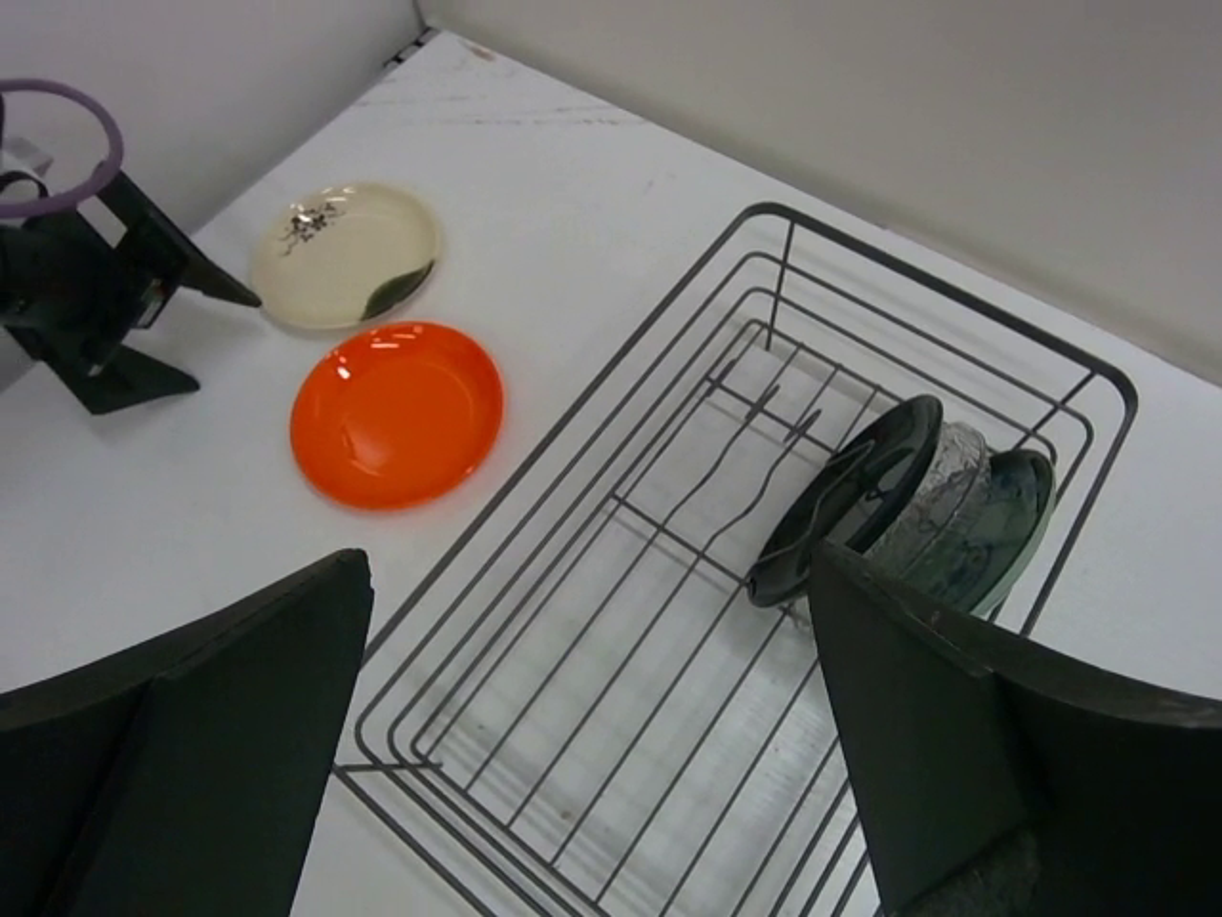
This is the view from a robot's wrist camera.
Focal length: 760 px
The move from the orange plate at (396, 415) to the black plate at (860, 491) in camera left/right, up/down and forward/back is 282 mm right, 49 mm down and 154 mm back.
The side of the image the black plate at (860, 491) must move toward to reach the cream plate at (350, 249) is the left.
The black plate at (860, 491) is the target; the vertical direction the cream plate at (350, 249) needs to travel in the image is down.
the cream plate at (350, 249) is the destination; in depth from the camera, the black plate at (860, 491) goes farther
